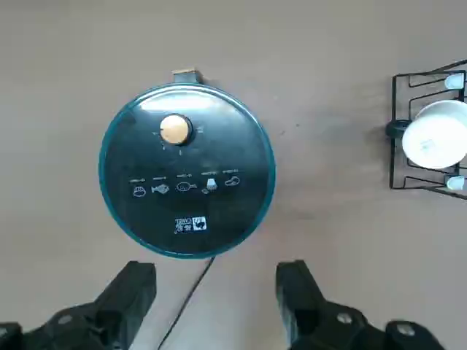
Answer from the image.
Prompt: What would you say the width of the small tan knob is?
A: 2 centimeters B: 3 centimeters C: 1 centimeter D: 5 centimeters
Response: B

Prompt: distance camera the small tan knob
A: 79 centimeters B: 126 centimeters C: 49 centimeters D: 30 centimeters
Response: D

